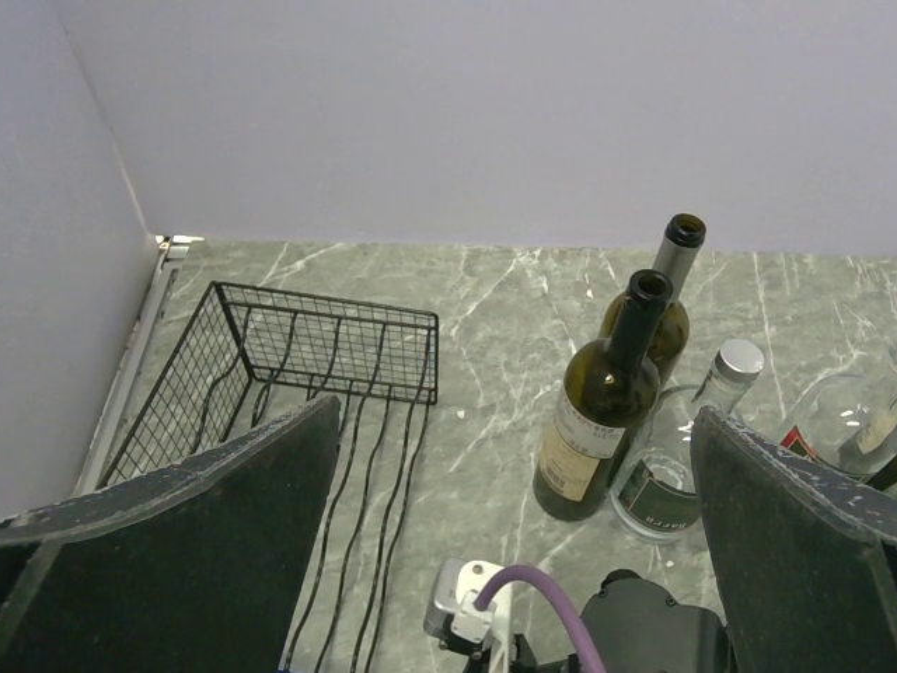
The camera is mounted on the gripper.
Measured left/right from the fingertips, the long-necked bottle near (683, 239) sits 108 millimeters right.
Right now, the labelled bottle near (653, 494) is 405 millimeters from the gripper tips.
Measured along the approach axis, the fingertips are short of the long-necked bottle near (683, 239) by 254 millimeters.
